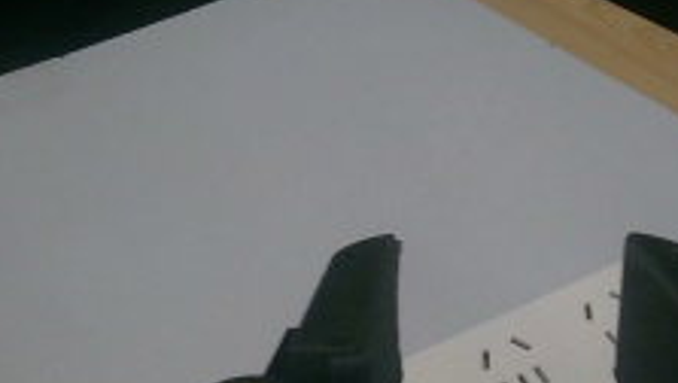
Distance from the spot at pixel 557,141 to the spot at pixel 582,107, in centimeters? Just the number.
3.3
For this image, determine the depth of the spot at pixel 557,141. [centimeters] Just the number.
34.4
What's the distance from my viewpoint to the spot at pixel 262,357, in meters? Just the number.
0.268
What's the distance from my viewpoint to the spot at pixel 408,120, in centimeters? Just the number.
37.4
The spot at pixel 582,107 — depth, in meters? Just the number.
0.361
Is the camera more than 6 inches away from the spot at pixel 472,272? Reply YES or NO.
YES
